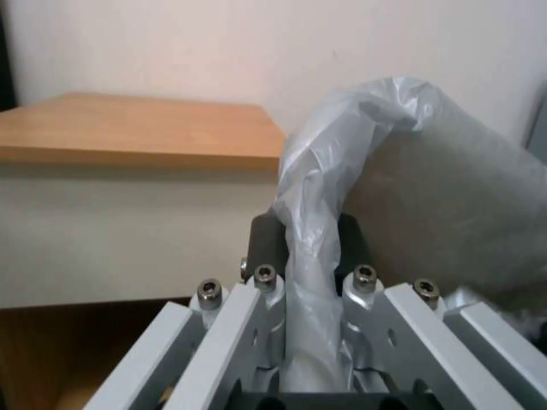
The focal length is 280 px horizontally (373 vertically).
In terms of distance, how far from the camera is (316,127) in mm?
111

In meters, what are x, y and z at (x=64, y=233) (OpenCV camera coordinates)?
(-0.244, 0.026, 0.318)

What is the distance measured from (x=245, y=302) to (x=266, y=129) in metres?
0.371

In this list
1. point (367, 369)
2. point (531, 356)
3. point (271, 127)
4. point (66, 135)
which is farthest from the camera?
point (271, 127)

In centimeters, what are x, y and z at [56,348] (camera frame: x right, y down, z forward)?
(-37.7, 18.9, 47.3)

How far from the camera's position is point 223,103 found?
620mm

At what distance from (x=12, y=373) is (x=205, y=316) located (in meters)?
0.464

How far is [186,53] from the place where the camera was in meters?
0.585

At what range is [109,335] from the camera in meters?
0.588

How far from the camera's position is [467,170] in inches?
4.84

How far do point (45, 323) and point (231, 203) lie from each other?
360 mm

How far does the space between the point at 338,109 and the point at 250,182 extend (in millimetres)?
244

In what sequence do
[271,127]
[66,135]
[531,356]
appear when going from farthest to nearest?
[271,127] → [66,135] → [531,356]

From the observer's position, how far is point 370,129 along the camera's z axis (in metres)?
0.108

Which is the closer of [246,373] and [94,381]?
[246,373]

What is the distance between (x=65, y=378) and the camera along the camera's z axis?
0.500 m

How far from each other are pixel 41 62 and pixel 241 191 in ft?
1.628

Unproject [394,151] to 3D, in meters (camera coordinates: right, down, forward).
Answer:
(0.052, -0.017, 0.120)

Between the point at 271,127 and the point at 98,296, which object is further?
the point at 271,127

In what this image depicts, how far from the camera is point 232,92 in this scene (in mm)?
627

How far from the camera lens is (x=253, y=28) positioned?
23.57 inches

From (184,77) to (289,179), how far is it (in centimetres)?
56.0

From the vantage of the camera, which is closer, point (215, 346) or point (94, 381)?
point (215, 346)
